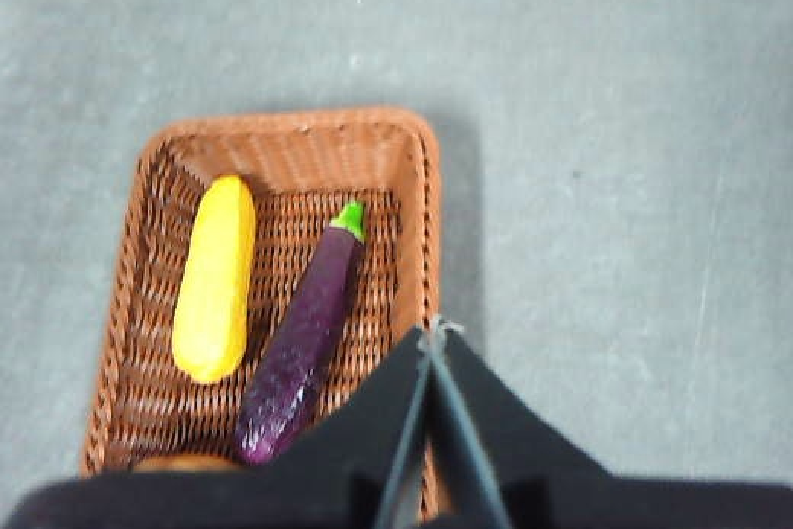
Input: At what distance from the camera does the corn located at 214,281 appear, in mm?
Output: 412 mm
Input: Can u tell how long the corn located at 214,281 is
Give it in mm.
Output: 131 mm
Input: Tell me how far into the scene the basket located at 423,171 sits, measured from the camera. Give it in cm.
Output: 41.0 cm
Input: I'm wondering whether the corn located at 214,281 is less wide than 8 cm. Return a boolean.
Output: True
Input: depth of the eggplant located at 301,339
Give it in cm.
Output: 39.7 cm
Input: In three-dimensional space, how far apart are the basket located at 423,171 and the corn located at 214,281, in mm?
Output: 141 mm
